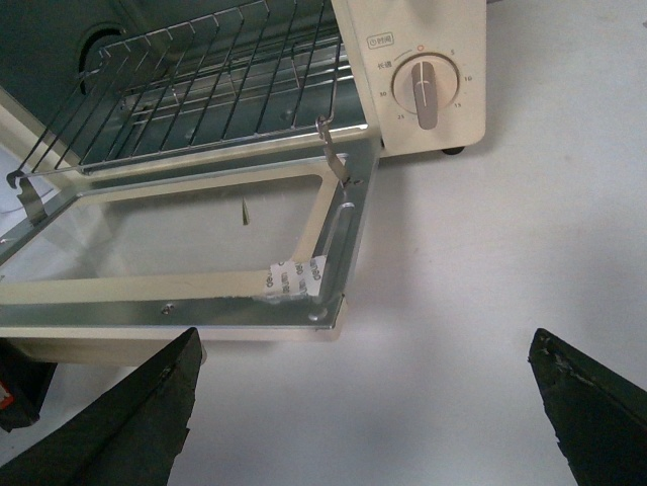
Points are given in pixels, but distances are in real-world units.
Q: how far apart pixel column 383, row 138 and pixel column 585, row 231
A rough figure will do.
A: 5 inches
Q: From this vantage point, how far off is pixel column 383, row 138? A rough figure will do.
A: 10 inches
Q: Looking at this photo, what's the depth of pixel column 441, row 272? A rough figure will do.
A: 10 inches
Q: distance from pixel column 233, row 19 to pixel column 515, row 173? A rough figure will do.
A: 12 inches
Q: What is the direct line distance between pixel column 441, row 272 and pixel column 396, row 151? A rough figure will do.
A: 3 inches
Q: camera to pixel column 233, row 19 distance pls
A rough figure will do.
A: 16 inches
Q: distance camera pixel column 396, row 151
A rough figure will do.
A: 10 inches
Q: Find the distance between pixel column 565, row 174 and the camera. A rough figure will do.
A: 10 inches
